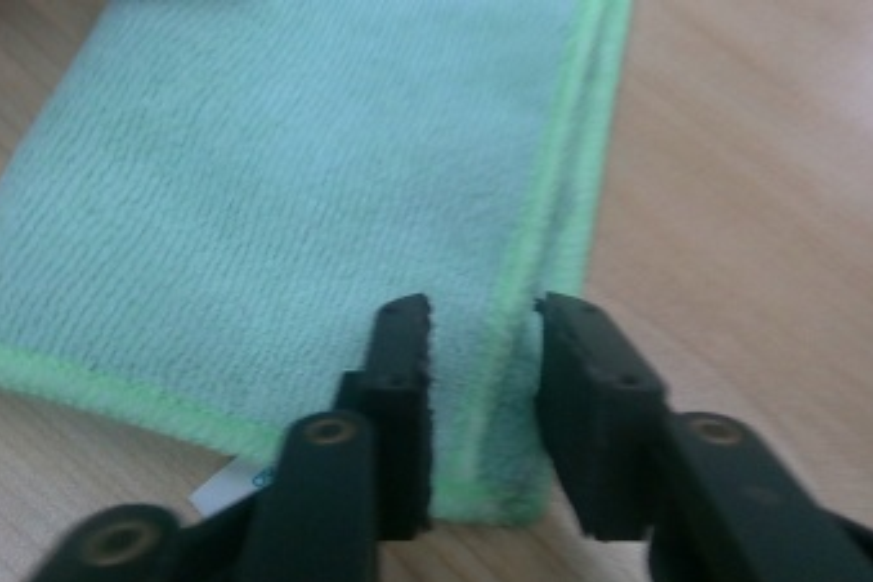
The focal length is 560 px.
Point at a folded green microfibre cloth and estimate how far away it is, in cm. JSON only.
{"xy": [251, 194], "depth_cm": 11.0}
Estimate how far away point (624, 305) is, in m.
0.125
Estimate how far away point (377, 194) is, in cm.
11.3
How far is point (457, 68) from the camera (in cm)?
12.8
